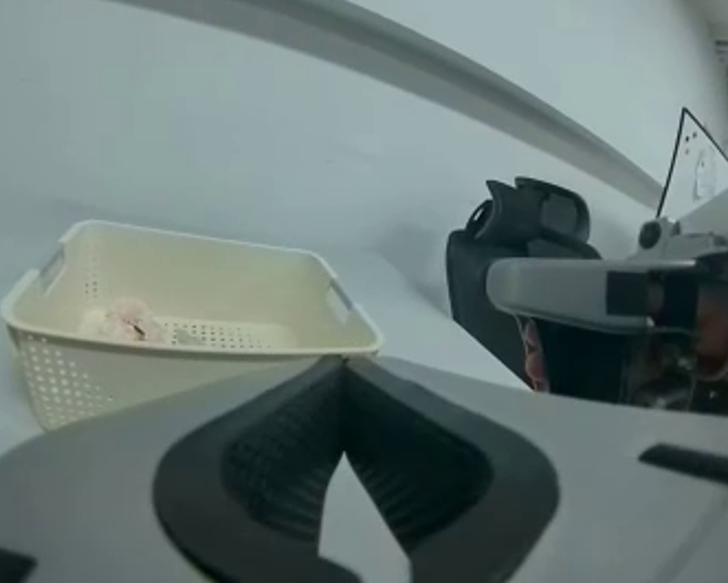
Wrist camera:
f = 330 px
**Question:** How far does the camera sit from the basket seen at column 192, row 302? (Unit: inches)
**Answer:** about 19.1 inches

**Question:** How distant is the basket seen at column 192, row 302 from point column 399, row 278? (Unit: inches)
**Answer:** about 24.5 inches

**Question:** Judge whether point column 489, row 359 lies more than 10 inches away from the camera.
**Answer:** yes

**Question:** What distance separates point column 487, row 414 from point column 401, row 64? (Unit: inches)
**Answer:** about 48.1 inches

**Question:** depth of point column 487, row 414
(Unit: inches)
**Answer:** about 3.2 inches

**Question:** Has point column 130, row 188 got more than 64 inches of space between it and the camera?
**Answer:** no

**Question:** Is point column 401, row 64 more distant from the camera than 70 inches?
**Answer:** no

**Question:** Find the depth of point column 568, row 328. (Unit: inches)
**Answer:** about 6.3 inches

